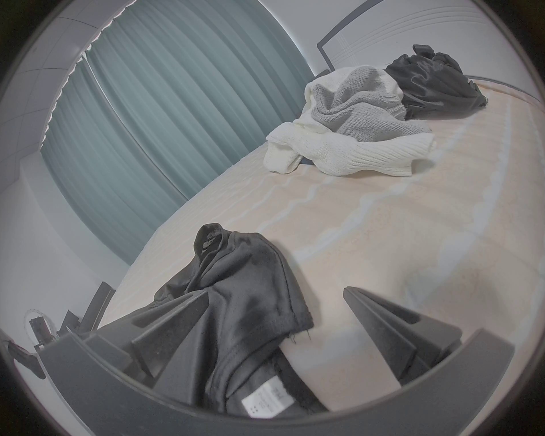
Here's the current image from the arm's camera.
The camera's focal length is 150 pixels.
Question: Say which is nearer to the lens: the spot at x=186, y=255 or the spot at x=320, y=211.
Answer: The spot at x=320, y=211

Question: Distance of the spot at x=168, y=175 from the lens? Use centimetres.
Answer: Around 124.3 centimetres

Question: between the spot at x=309, y=117 and the spot at x=228, y=101 which is further from camera
Answer: The spot at x=228, y=101

